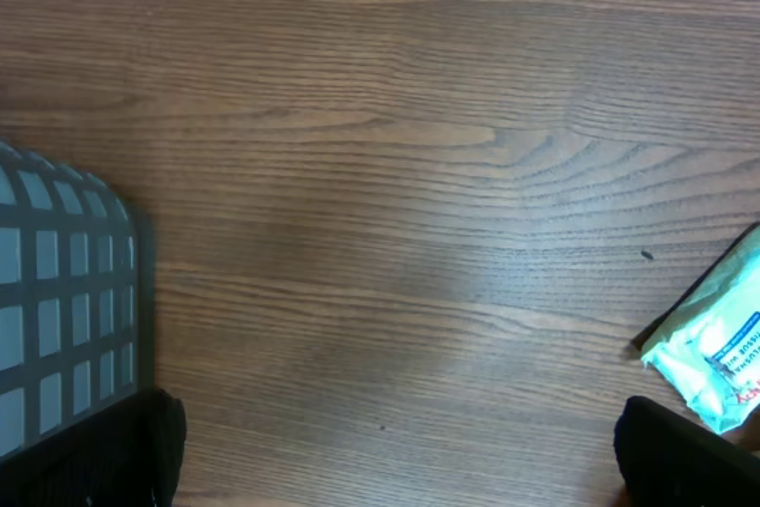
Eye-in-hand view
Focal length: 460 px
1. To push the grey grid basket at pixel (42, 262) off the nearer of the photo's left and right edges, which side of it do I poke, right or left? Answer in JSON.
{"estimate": "right"}
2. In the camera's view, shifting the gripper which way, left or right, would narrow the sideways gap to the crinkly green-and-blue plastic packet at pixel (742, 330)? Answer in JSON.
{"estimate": "right"}
